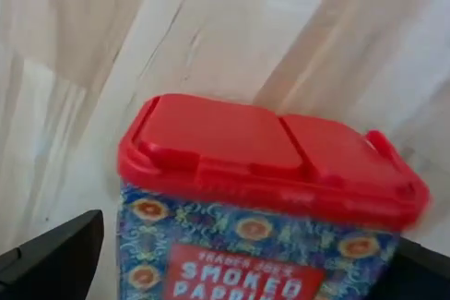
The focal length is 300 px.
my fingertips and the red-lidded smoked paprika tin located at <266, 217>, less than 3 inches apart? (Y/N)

Y

